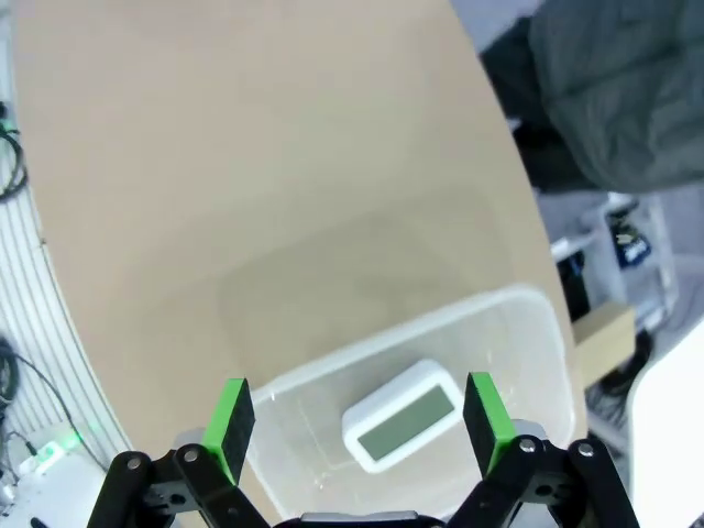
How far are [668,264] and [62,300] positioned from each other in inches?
80.21

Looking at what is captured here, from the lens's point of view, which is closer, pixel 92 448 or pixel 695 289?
pixel 92 448

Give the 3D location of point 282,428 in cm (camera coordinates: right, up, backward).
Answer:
(-8.4, -18.9, -45.3)

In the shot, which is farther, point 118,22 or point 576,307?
point 576,307

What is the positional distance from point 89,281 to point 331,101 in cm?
36.3

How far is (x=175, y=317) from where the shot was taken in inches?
17.07

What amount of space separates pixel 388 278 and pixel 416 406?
0.146 meters

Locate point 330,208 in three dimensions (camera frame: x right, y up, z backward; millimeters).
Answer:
(-24, 70, -439)

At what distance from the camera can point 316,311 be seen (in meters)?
0.447

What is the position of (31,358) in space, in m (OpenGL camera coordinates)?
(-0.581, -0.157, -0.547)

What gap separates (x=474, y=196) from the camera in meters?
0.451

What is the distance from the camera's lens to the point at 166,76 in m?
0.406

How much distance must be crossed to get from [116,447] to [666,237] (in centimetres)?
200.8

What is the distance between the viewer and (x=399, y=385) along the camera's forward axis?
1.438ft

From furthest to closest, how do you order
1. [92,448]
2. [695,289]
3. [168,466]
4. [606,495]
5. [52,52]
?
[695,289]
[92,448]
[52,52]
[168,466]
[606,495]

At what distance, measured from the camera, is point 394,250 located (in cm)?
44.9

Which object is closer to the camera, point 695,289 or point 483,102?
point 483,102

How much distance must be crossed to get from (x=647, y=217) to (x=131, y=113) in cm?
186.2

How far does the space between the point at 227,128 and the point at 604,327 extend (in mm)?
1350

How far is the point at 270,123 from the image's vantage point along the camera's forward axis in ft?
1.390

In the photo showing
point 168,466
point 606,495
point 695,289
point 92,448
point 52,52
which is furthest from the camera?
point 695,289

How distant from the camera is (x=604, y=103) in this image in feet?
1.423

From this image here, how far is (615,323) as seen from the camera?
1215mm
